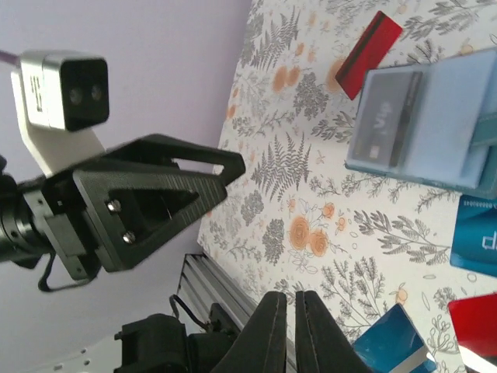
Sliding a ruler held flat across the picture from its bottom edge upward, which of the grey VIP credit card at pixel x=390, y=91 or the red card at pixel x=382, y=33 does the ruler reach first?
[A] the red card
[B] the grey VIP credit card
B
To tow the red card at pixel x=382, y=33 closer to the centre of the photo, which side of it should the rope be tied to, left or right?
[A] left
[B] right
A
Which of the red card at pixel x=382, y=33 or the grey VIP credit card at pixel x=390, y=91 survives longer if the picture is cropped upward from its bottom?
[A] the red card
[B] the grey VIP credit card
A
